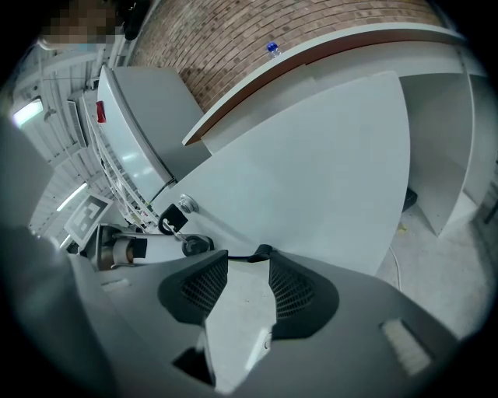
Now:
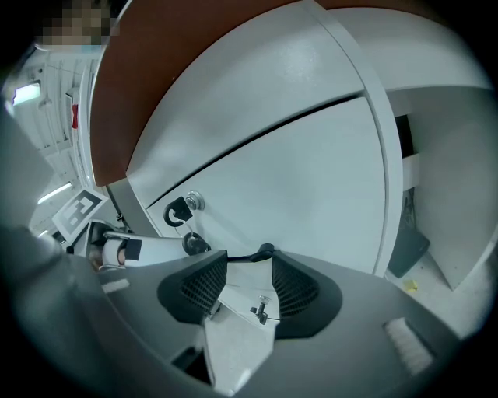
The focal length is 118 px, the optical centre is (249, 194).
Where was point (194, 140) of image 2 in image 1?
[263, 118]
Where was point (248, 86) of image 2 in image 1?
[283, 102]
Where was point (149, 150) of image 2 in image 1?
[234, 122]
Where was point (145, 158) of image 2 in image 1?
[229, 126]
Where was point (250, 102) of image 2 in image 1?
[283, 107]
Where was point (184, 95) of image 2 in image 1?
[258, 101]
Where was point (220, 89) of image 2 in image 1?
[273, 102]
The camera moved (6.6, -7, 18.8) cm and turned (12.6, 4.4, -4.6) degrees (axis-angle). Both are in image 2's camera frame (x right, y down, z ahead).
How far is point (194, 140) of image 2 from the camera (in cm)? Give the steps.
Same point in image 1: (263, 118)
Lens distortion: too large to triangulate
Depth ~ 8.3 cm
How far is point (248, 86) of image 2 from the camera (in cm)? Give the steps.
Same point in image 1: (283, 102)
Lens distortion: too large to triangulate
Depth ~ 5.7 cm
